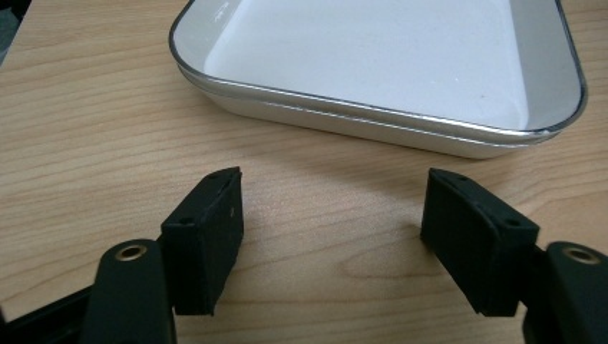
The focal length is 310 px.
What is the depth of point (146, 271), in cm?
5.8
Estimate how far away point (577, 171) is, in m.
0.121
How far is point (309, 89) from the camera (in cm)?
13.6
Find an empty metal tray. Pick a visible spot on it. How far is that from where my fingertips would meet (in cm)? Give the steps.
Where the fingertips would meet: at (330, 193), depth ≈ 11.4 cm
Empty metal tray: at (372, 113), depth ≈ 10.2 cm
Forward = object depth - fingertip depth = 10.2 - 11.4 = -1.2 cm
Right of the fingertips ≈ 1.3 cm
Down from the fingertips ≈ -2.7 cm
Total distance = sqrt(forward^2 + right^2 + down^2) = sqrt((-1.2)^2 + 1.3^2 + (-2.7)^2) = 3.2 cm
